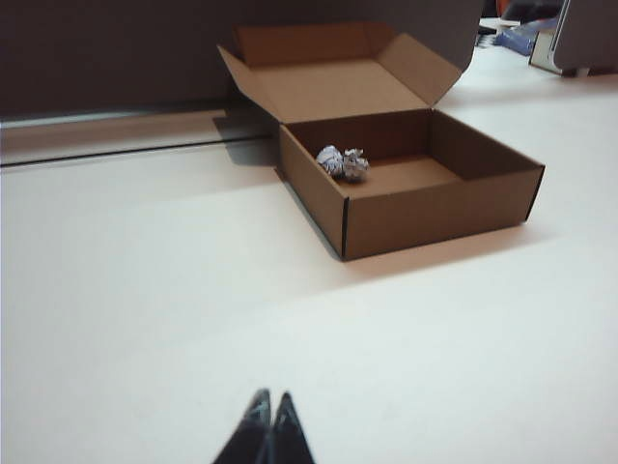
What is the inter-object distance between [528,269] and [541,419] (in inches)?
6.00

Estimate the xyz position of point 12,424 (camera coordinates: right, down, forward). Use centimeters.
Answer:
(-17.7, 11.1, 25.3)

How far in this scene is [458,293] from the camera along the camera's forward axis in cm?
35.5

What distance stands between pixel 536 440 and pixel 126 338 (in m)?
0.269

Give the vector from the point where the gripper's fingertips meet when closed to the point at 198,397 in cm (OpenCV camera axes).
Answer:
(-6.4, 6.3, 17.6)

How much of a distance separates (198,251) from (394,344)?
0.192 metres

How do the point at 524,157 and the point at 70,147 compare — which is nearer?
the point at 524,157

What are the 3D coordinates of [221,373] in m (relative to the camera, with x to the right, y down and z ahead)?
(-0.062, 0.091, 0.286)

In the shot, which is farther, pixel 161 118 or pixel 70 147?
pixel 161 118

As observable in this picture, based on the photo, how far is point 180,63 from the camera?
0.646 m

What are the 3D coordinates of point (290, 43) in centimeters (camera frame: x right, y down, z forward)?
(-4.0, -27.7, 64.5)

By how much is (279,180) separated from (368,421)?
314mm

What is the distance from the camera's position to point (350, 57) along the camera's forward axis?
672mm

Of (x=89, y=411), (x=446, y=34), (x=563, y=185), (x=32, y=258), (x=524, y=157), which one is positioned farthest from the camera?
(x=446, y=34)

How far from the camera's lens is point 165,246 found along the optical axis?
1.313 ft

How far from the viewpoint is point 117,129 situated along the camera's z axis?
62.8 centimetres

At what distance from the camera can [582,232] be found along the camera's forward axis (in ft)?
1.421

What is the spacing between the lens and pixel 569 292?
14.12 inches

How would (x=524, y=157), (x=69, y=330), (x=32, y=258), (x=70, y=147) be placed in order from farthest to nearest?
(x=70, y=147) → (x=524, y=157) → (x=32, y=258) → (x=69, y=330)

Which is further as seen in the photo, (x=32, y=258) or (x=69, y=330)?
(x=32, y=258)

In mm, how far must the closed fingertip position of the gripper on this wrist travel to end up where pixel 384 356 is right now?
218

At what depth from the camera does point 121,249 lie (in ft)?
1.295

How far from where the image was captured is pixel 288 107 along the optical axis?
53.2 centimetres

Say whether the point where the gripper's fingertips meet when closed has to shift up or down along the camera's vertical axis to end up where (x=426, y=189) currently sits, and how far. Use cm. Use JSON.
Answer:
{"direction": "up", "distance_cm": 7.5}

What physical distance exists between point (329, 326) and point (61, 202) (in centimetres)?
32.5

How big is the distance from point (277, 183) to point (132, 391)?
11.36 inches

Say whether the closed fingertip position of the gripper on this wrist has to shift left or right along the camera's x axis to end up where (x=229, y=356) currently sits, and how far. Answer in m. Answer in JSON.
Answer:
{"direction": "left", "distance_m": 0.050}
